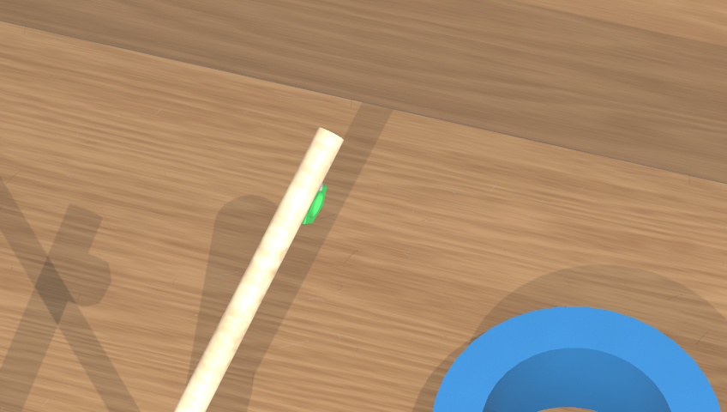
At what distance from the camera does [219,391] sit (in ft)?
3.806

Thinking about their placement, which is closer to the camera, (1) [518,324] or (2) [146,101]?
(1) [518,324]

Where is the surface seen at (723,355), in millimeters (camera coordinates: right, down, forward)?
(150, 62, 1169)

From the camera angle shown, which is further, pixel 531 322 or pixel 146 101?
pixel 146 101

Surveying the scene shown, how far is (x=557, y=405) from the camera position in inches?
45.43

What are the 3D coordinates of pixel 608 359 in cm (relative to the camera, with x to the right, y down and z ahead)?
(9.7, 6.1, 111.7)

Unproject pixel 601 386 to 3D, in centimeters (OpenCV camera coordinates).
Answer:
(9.6, 7.3, 113.7)

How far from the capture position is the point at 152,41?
5.289ft

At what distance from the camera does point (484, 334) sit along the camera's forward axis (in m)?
1.119

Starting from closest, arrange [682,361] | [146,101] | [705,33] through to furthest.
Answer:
[682,361] < [146,101] < [705,33]

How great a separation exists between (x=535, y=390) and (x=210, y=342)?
0.313 meters

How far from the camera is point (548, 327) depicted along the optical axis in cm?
112.0

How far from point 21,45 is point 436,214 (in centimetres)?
20.6

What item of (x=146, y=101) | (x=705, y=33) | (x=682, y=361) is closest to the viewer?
(x=682, y=361)

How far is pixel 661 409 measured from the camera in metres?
1.113

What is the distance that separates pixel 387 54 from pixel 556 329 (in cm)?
46.4

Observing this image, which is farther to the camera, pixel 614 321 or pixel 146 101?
pixel 146 101

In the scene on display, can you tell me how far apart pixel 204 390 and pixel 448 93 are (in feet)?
2.441

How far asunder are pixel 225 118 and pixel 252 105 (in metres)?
0.014

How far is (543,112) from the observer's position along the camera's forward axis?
5.130 ft

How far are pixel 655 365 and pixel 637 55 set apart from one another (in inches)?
16.30

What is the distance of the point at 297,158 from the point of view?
1.224 m

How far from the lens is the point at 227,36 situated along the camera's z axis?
1.587m
